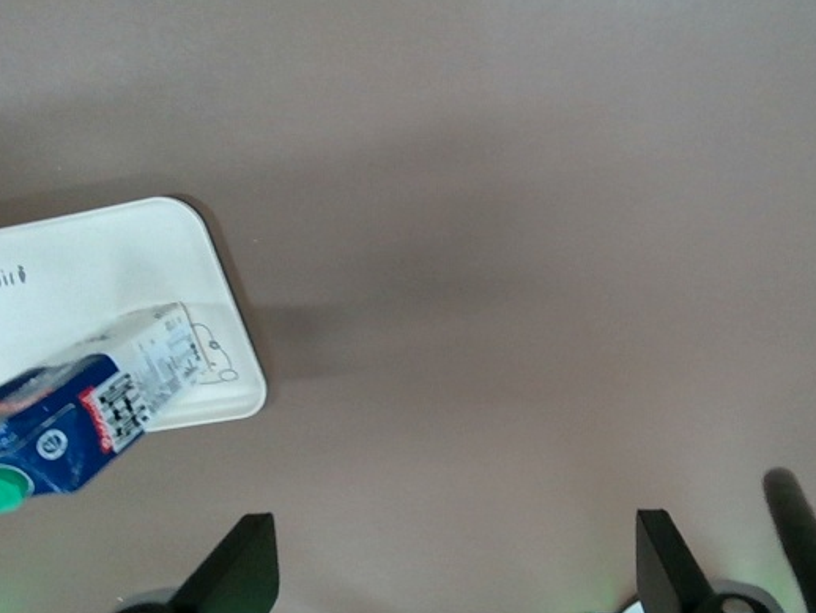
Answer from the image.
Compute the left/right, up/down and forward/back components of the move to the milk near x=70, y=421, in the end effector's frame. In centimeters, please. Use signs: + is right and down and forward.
(-27.1, 4.9, 23.6)

